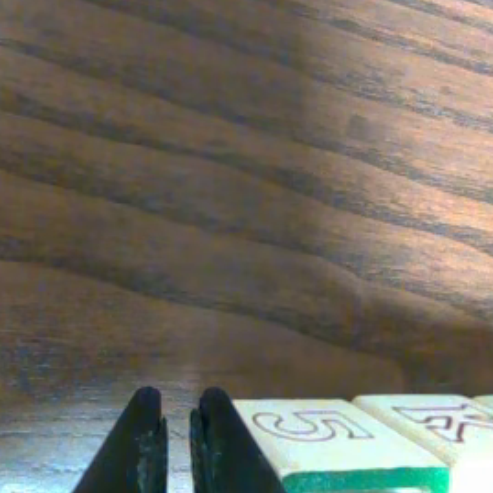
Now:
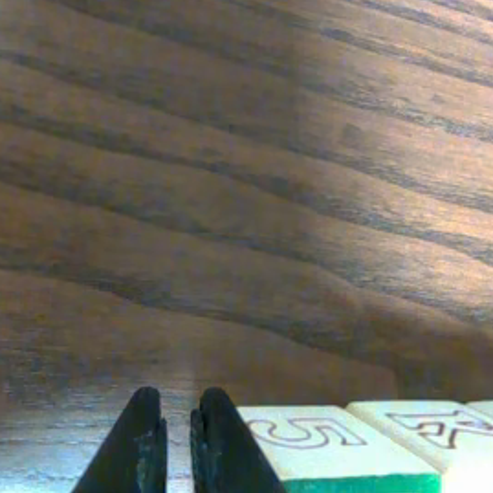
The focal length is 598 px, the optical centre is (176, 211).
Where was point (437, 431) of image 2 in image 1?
[444, 425]
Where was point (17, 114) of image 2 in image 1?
[22, 104]
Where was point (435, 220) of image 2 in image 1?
[442, 213]
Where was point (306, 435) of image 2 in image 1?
[313, 428]
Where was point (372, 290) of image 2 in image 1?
[379, 283]
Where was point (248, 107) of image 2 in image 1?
[255, 97]
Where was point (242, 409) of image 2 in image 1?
[246, 404]
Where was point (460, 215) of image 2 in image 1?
[468, 208]
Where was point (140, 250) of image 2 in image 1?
[146, 241]
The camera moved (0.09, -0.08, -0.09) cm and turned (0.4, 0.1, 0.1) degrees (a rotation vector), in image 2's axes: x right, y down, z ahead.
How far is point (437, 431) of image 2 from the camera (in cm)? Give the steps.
In image 1: (444, 425)
Lens distortion: small
Corrected for the turn = (444, 425) rotated by (-0.4, -0.1, -0.1) degrees = (444, 429)
Disparity in x = 444 - 437 = 7 px, too small to triangulate
Depth by eye ≈ 10.7 cm
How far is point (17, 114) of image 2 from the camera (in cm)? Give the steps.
In image 1: (22, 104)
Lens distortion: small
Corrected for the turn = (22, 104) rotated by (-0.4, -0.1, -0.1) degrees = (21, 109)
Disparity in y = 109 - 114 = -5 px, too small to triangulate
Depth by eye ≈ 10.2 cm
